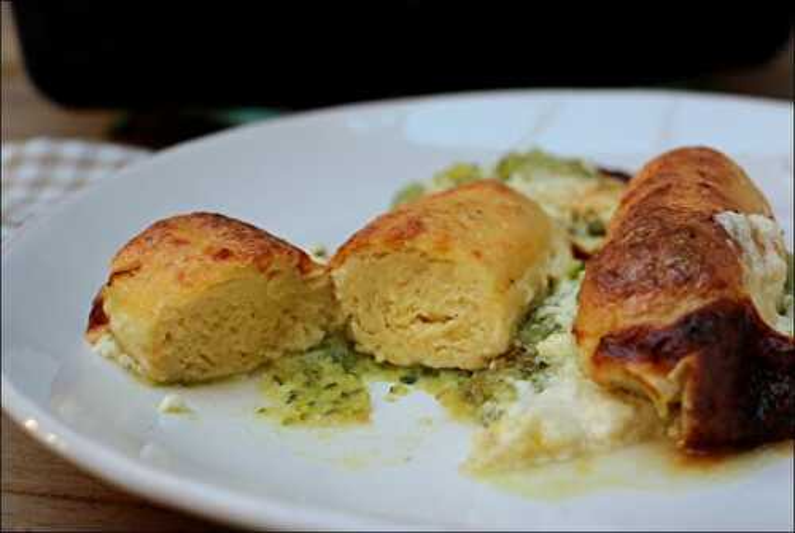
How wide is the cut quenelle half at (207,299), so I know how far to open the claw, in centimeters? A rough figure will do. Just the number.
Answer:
4
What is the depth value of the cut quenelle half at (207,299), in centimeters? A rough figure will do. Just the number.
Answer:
38
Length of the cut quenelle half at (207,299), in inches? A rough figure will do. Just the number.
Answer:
2
